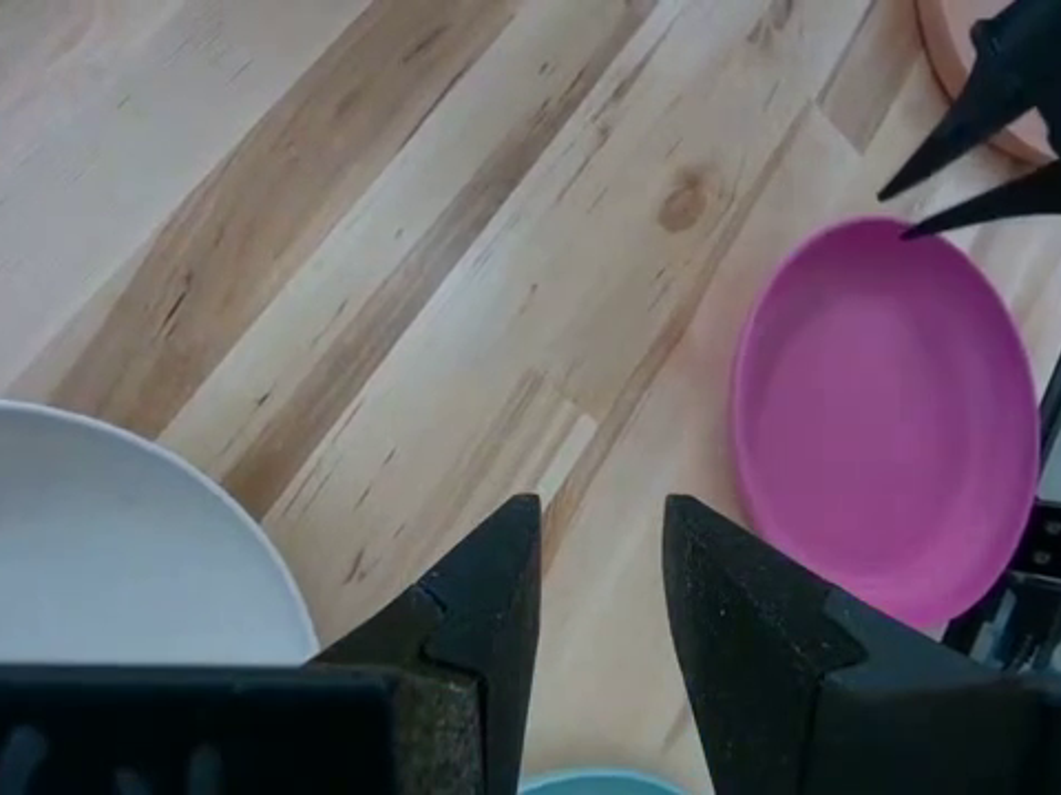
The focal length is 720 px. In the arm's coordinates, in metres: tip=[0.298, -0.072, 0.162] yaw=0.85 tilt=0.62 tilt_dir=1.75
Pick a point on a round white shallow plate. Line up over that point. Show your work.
Round white shallow plate: pixel (43, 544)
Going straight down, the gripper lands at: (389, 507)
Error right in the image ≈ -0.110 m
Error up in the image ≈ -0.010 m
Image right, in the arm's axes = (cos(yaw), sin(yaw)) = (cos(0.85), sin(0.85)) = (0.660, 0.751)
Image up, in the arm's axes = (-sin(yaw), cos(yaw)) = (-0.751, 0.660)
Move = error right × image right + error up × image up = -0.110 × (0.660, 0.751) + (-0.010) × (-0.751, 0.660) = (-0.065, -0.089) m
Target = tip + move = (0.298, -0.072) + (-0.065, -0.089) = (0.233, -0.161) m
Distance to move = √((-0.065)² + (-0.089)²) = 0.110 m
Lined up already (within 0.02 m)? 0.110 ≥ 0.02, so no
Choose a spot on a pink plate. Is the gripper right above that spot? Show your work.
Pink plate: pixel (883, 378)
Going straight down, the gripper lands at: (389, 507)
Error right in the image ≈ 0.250 m
Error up in the image ≈ 0.062 m
Image right, in the arm's axes = (cos(yaw), sin(yaw)) = (cos(0.85), sin(0.85)) = (0.660, 0.751)
Image up, in the arm's axes = (-sin(yaw), cos(yaw)) = (-0.751, 0.660)
Move = error right × image right + error up × image up = 0.250 × (0.660, 0.751) + 0.062 × (-0.751, 0.660) = (0.118, 0.229) m
Target = tip + move = (0.298, -0.072) + (0.118, 0.229) = (0.416, 0.157) m
Distance to move = √(0.118² + 0.229²) = 0.258 m
Lined up (within 0.02 m)? 0.258 ≥ 0.02, so no
